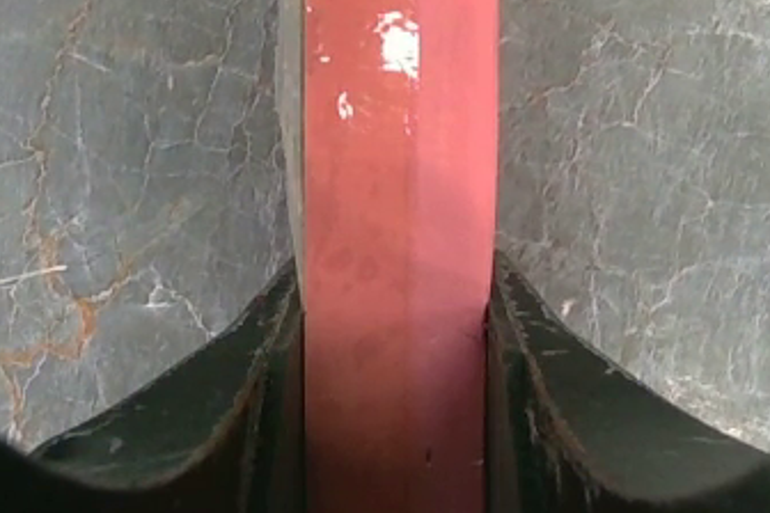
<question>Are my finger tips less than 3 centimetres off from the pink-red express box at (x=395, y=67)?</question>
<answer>no</answer>
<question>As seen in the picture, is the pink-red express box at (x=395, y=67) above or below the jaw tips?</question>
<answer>above</answer>
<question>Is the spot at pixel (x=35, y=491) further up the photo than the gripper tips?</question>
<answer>no</answer>
